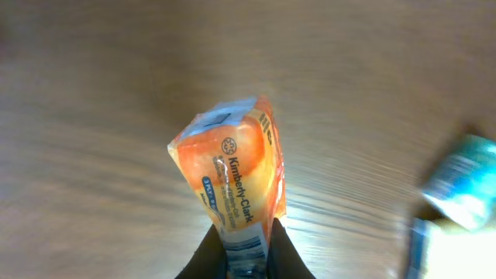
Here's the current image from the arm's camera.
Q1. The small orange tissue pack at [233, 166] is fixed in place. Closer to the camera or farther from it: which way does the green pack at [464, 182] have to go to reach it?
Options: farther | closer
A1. closer

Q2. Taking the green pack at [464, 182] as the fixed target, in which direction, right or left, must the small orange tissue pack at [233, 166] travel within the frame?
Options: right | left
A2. right

